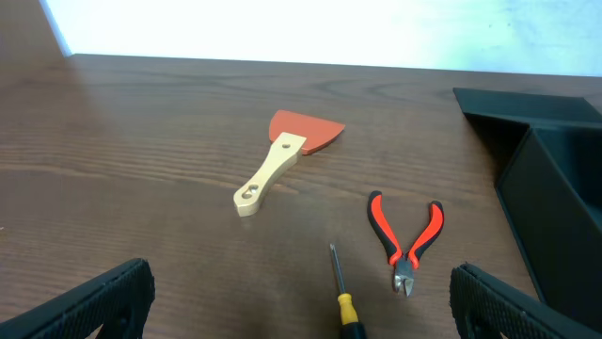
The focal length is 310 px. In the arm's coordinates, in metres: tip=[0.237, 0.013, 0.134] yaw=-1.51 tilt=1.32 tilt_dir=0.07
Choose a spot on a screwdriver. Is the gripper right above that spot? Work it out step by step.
Screwdriver: at (350, 320)
Where the gripper would land: below the picture
Offset right in the picture ≈ 0.035 m
Offset up in the picture ≈ 0.044 m
Picture right, in the arm's axes = (cos(yaw), sin(yaw)) = (cos(-1.51), sin(-1.51)) = (0.061, -0.998)
Picture up, in the arm's axes = (-sin(yaw), cos(yaw)) = (0.998, 0.061)
Move = offset right × picture right + offset up × picture up = 0.035 × (0.061, -0.998) + 0.044 × (0.998, 0.061) = (0.046, -0.032) m
Target = tip + move = (0.237, 0.013) + (0.046, -0.032) = (0.283, -0.019) m
Length of the move = √(0.046² + (-0.032)²) = 0.056 m
Lined up (within 0.02 m)? 0.056 ≥ 0.02, so no
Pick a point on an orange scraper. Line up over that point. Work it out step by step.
Orange scraper: at (302, 133)
Where the gripper would land: below the picture
Offset right in the picture ≈ -0.001 m
Offset up in the picture ≈ 0.274 m
Picture right, in the arm's axes = (cos(yaw), sin(yaw)) = (cos(-1.51), sin(-1.51)) = (0.061, -0.998)
Picture up, in the arm's axes = (-sin(yaw), cos(yaw)) = (0.998, 0.061)
Move = offset right × picture right + offset up × picture up = -0.001 × (0.061, -0.998) + 0.274 × (0.998, 0.061) = (0.273, 0.018) m
Target = tip + move = (0.237, 0.013) + (0.273, 0.018) = (0.510, 0.031) m
Length of the move = √(0.273² + 0.018²) = 0.274 m
Lined up already (within 0.02 m)? 0.274 ≥ 0.02, so no
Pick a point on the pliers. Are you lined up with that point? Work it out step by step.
Pliers: at (406, 263)
Where the gripper would land: below the picture
Offset right in the picture ≈ 0.087 m
Offset up in the picture ≈ 0.093 m
Picture right, in the arm's axes = (cos(yaw), sin(yaw)) = (cos(-1.51), sin(-1.51)) = (0.061, -0.998)
Picture up, in the arm's axes = (-sin(yaw), cos(yaw)) = (0.998, 0.061)
Move = offset right × picture right + offset up × picture up = 0.087 × (0.061, -0.998) + 0.093 × (0.998, 0.061) = (0.098, -0.081) m
Target = tip + move = (0.237, 0.013) + (0.098, -0.081) = (0.335, -0.068) m
Length of the move = √(0.098² + (-0.081)²) = 0.127 m
Lined up (within 0.02 m)? 0.127 ≥ 0.02, so no
